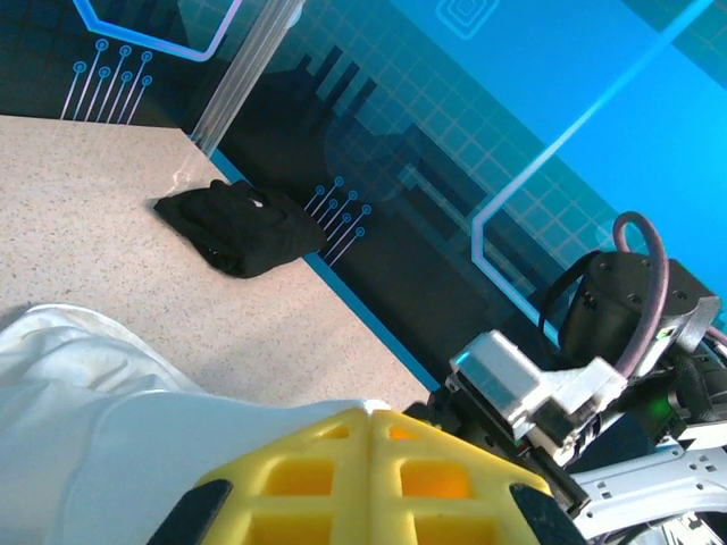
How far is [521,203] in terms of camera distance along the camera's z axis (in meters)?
0.691

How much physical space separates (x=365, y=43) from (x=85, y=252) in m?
0.533

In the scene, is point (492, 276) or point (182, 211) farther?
point (492, 276)

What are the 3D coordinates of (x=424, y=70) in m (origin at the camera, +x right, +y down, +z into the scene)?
(0.097, -0.322, 0.704)

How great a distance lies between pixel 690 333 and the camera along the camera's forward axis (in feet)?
0.843

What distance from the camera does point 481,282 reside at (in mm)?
746

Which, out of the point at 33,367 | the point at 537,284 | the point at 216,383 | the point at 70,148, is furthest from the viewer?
the point at 537,284

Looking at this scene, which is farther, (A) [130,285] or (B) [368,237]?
(B) [368,237]

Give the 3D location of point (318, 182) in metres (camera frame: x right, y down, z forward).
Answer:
(-0.083, -0.167, 0.825)

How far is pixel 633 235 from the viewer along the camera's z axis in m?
0.607

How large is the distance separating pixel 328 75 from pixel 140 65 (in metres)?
0.299

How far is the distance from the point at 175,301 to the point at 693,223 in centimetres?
69.7

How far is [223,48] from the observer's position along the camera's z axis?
29.88 inches

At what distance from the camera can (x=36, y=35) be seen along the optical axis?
528 mm

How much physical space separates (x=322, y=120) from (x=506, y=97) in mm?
317

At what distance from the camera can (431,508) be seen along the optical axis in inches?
2.30

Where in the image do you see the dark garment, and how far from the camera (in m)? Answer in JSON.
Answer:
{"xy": [240, 227], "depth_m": 0.633}

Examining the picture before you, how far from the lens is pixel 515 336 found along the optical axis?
0.744 m
